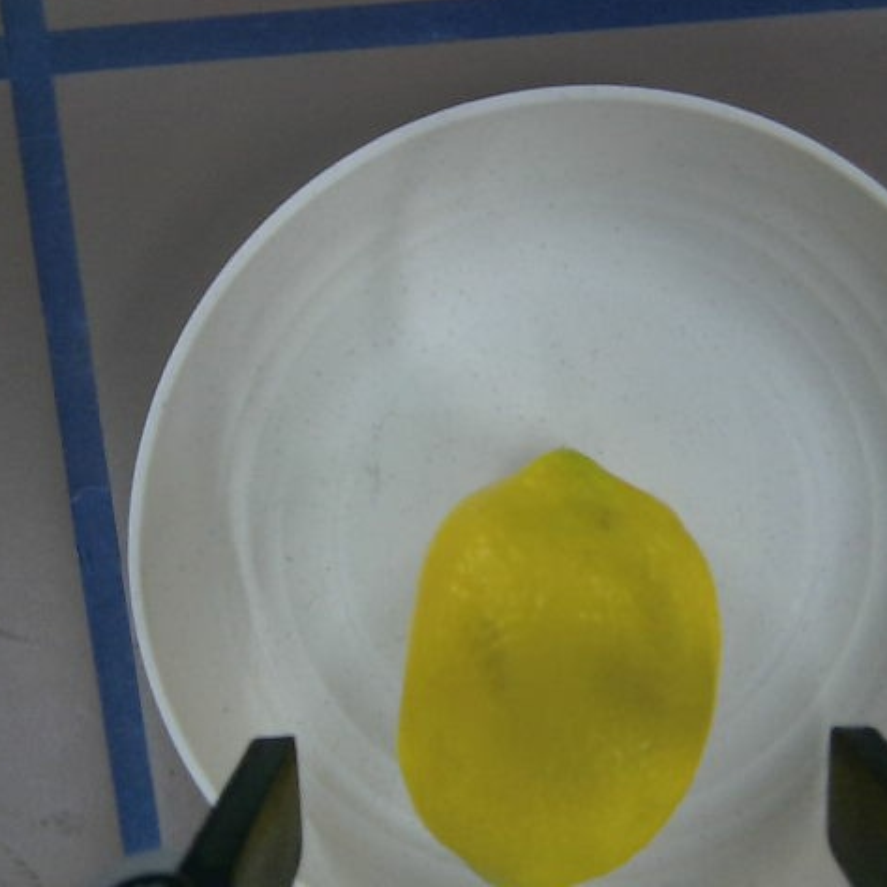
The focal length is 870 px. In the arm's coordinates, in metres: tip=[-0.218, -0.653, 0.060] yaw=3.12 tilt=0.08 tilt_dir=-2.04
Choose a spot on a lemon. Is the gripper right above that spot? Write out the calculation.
Lemon: pixel (561, 670)
Where the gripper would land: (558, 753)
Offset right in the picture: about 0.001 m
Offset up in the picture: about 0.018 m
Picture right, in the arm's axes = (cos(yaw), sin(yaw)) = (cos(3.12), sin(3.12)) = (-1.000, 0.022)
Picture up, in the arm's axes = (-sin(yaw), cos(yaw)) = (-0.022, -1.000)
Move = offset right * picture right + offset up * picture up = 0.001 * (-1.000, 0.022) + 0.018 * (-0.022, -1.000) = (-0.001, -0.018) m
Target = tip + move = (-0.218, -0.653) + (-0.001, -0.018) = (-0.219, -0.671) m
Length of the move = sqrt((-0.001)^2 + (-0.018)^2) = 0.018 m
Lined up (within 0.02 m)? 0.018 < 0.02, so yes
